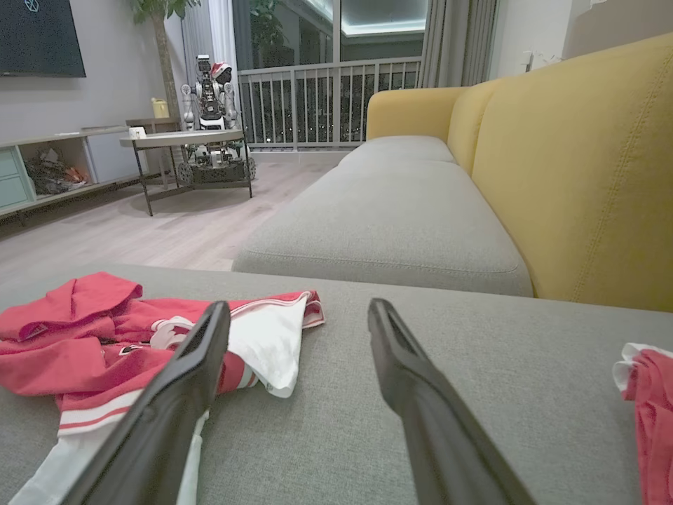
Q: Which has the larger depth value, the spot at pixel (374, 486) or the spot at pixel (371, 38)?
A: The spot at pixel (371, 38) is the more distant one.
Q: Out of the spot at pixel (562, 256) and the spot at pixel (617, 359), which one is the farther away?
A: The spot at pixel (562, 256) sits farther back.
Q: Distance of the spot at pixel (374, 486) relative to the spot at pixel (592, 214) in mm? Roughly is fine.
A: Around 485 mm.
